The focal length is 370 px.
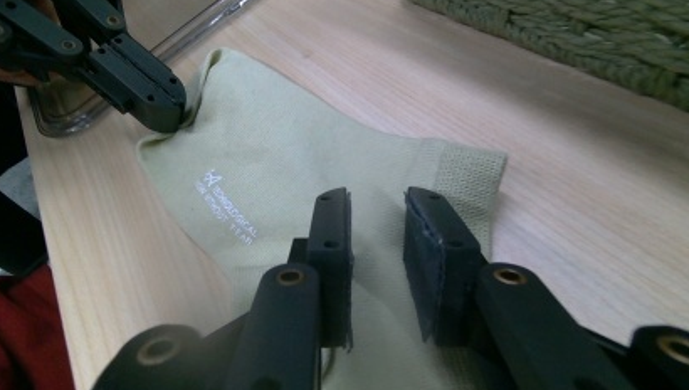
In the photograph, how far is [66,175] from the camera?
0.190 m

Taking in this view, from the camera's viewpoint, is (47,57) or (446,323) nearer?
(446,323)

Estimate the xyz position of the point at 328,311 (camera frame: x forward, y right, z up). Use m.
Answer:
(0.072, -0.003, -0.023)

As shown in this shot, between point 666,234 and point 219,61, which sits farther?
point 219,61

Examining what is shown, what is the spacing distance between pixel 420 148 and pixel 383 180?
0.056 feet

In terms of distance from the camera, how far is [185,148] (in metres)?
0.168

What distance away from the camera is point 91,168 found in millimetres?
186

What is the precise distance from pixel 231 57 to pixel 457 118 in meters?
0.118

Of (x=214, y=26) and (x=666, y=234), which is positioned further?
(x=214, y=26)

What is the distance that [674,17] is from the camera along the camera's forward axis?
0.093m

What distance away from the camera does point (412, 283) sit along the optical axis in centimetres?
9.9

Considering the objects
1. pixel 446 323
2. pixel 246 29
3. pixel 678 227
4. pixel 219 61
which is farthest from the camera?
pixel 246 29

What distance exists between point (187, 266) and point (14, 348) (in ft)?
0.538

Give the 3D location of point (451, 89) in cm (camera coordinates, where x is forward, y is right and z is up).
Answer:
(13.8, 4.0, 4.0)

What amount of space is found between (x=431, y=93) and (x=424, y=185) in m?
0.055

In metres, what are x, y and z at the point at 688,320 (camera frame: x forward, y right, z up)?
(0.083, 0.079, -0.029)

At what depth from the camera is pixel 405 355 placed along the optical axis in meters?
0.098

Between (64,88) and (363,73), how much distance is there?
205mm

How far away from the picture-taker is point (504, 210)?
10.4 cm

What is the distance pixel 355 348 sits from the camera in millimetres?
103

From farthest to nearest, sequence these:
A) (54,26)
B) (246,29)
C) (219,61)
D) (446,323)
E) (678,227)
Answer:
(246,29) > (219,61) > (54,26) > (678,227) > (446,323)

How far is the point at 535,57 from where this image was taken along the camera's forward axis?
0.435ft

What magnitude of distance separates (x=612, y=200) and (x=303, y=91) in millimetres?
121
